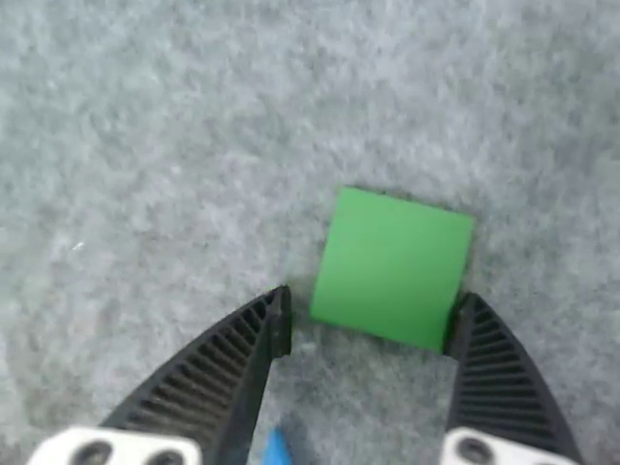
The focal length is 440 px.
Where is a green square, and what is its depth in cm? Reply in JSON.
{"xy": [392, 265], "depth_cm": 10.7}
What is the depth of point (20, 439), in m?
0.12
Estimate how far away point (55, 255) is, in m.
0.12
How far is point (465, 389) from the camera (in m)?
0.09
